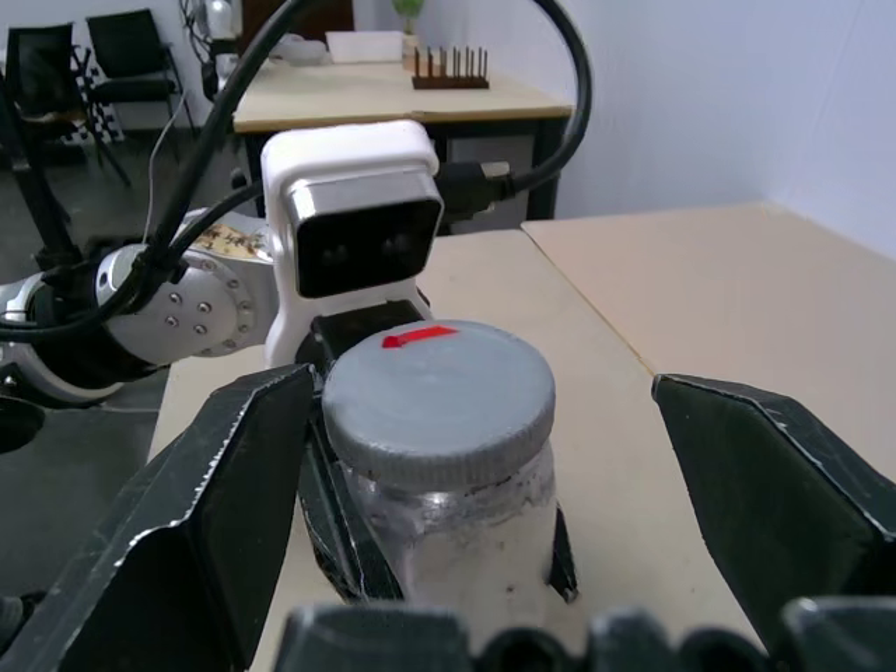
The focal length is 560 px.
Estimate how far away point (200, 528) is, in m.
0.059
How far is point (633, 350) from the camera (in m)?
0.472
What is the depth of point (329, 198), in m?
0.135
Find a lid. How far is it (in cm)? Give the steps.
Location: (437, 399)
Opposite edges: (324, 410), (555, 402)
Span in the image = √((555 − 324)² + (410 − 402)²) = 231 px
True span ≈ 4.3 cm
Distance = focal length × true span ÷ span in the image = 560 × 4.3 ÷ 231 = 10.4 cm
